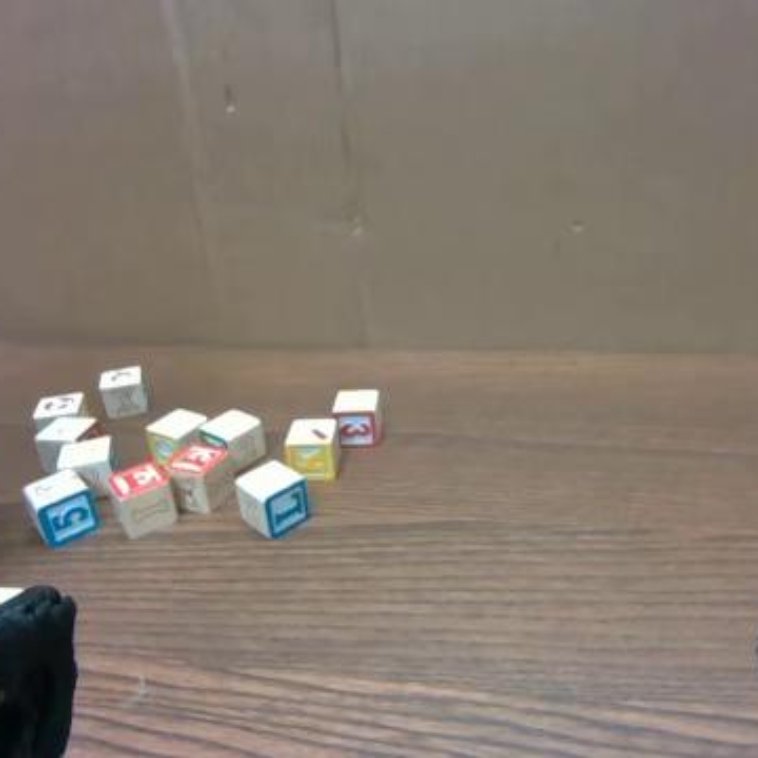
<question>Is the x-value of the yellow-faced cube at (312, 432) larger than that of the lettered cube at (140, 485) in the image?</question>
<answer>yes</answer>
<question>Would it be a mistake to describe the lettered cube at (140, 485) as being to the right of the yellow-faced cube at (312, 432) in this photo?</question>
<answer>yes</answer>
